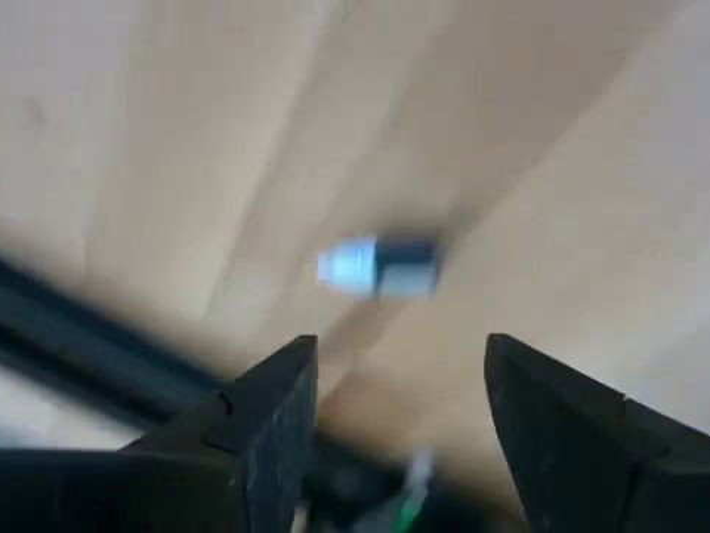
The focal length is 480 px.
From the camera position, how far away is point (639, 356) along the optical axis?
0.648 ft

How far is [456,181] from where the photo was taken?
16.9 cm

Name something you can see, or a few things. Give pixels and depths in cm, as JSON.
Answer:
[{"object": "small bottle", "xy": [377, 267], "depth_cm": 18.1}]

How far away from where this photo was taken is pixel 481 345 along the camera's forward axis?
212mm

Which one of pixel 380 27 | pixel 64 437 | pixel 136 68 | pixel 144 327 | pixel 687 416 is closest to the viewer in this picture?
pixel 380 27

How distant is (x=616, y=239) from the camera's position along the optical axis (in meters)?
0.170

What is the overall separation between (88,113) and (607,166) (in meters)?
0.189

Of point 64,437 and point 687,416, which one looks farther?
point 64,437

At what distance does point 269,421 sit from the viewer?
66 millimetres

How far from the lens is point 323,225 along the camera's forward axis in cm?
19.1

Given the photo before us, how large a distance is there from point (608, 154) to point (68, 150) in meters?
0.203

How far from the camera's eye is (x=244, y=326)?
23.4 centimetres

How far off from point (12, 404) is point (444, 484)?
28.6cm

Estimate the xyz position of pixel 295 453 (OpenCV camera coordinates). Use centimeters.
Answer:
(-1.0, 3.2, 8.1)

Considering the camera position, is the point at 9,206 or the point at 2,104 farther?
the point at 9,206

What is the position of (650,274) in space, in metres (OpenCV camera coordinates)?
(0.107, 0.003, 0.175)

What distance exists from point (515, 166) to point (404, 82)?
4.7cm

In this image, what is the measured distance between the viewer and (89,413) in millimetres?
286
